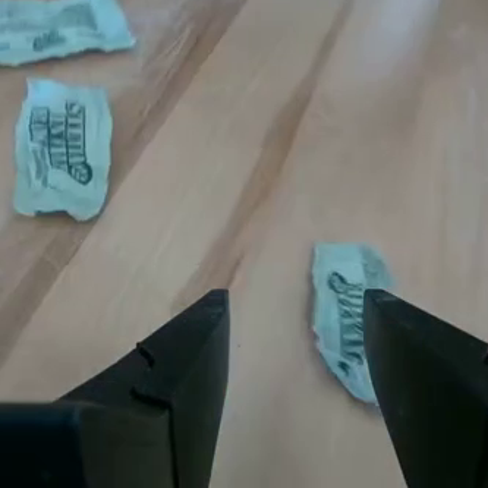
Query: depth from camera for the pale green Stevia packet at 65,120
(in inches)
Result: 6.4 inches.
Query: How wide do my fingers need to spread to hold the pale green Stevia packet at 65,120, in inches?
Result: 1.2 inches.
